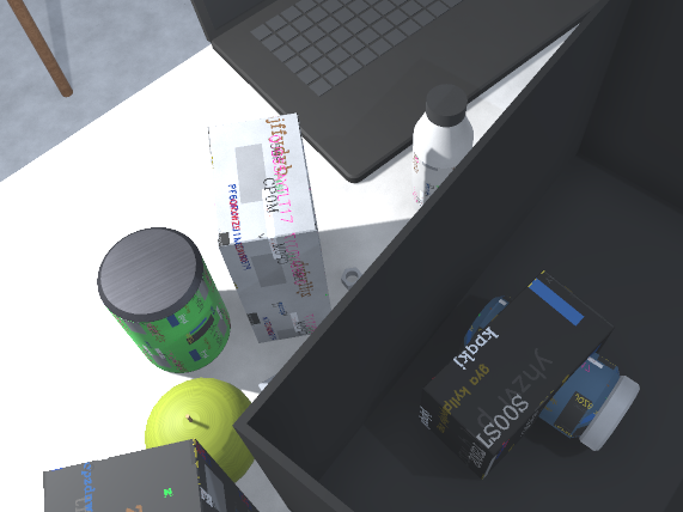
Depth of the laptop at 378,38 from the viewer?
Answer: 74.8 cm
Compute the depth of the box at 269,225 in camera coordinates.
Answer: 47.7 cm
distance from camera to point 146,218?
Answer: 67.9 cm
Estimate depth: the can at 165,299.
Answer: 51.6 cm
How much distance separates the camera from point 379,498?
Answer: 55.0 cm
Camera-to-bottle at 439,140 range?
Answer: 56.8 cm
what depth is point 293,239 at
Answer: 48.0 cm
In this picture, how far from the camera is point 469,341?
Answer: 54.8 cm
